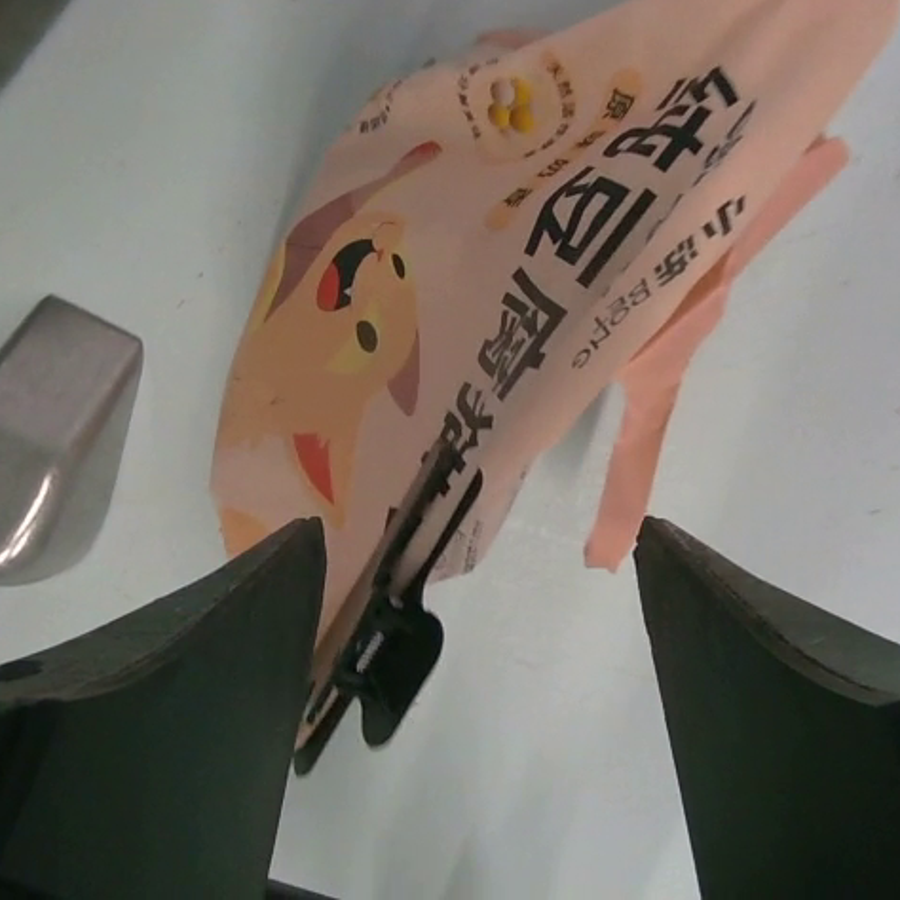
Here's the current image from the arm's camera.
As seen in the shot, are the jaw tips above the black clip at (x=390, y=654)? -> Yes.
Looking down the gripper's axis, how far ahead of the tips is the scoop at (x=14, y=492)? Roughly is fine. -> 0.11m.
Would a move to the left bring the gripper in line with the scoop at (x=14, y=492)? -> Yes.
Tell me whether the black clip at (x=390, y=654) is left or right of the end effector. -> Left.
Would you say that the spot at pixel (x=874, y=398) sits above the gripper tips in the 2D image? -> Yes.
